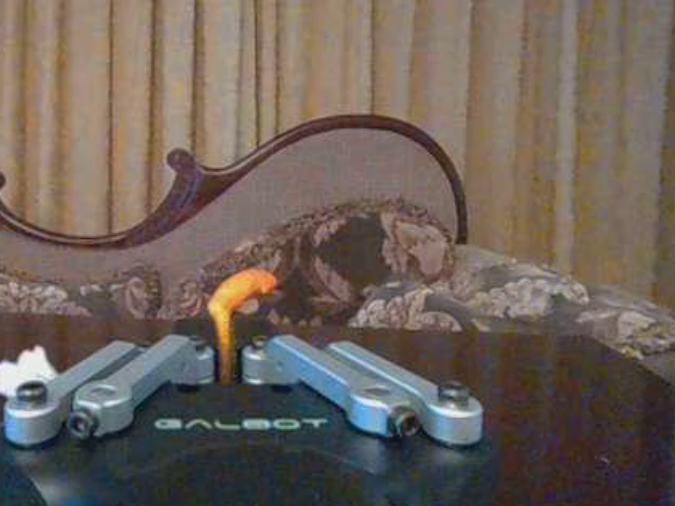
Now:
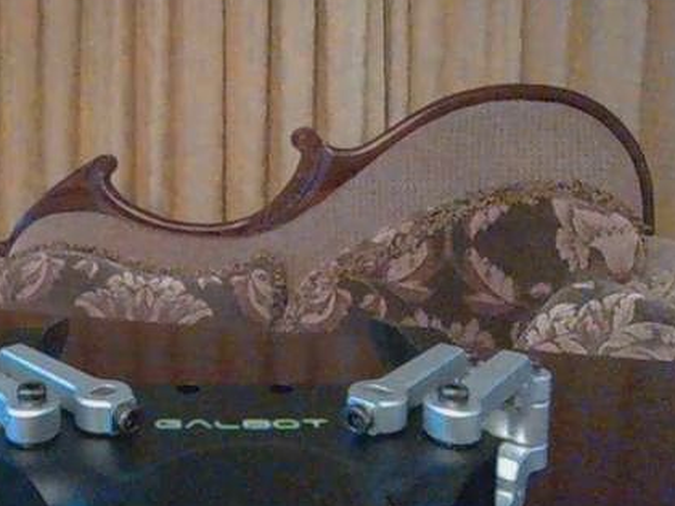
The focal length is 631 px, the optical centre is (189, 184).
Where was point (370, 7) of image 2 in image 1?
[243, 40]
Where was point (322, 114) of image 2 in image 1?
[199, 136]
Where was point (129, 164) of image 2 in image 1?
[17, 179]
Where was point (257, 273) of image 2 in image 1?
[134, 281]
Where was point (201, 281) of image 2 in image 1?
[83, 290]
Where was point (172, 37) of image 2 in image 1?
[61, 60]
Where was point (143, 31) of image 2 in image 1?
[34, 53]
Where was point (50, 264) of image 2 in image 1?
out of view
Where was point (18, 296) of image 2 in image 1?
out of view
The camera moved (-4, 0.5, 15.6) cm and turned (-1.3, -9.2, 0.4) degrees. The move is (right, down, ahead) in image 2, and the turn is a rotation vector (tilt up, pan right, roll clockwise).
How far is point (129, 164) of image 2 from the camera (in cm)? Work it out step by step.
Same point in image 1: (17, 179)
Lens distortion: small
Without the rotation = (17, 179) rotated by (1.3, 9.2, -0.4) degrees = (122, 166)
Parallax in x = 122 - 129 = -7 px, too small to triangulate
Depth ≈ 230.6 cm
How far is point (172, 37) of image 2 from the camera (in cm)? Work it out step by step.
Same point in image 1: (61, 60)
Lens distortion: small
Without the rotation = (61, 60) rotated by (1.3, 9.2, -0.4) degrees = (163, 48)
Parallax in y = 48 - 37 = 11 px
Pixels from centre = 48 - 184 = -136 px
Depth = (focal length × move down - pixels from centre × move ahead) / parallax = (631 × 0.5 - (-136) × 15.6) / 11 = (315.5 - (-2121.6)) / 11 = 2437.1 / 11 = 221.6 cm
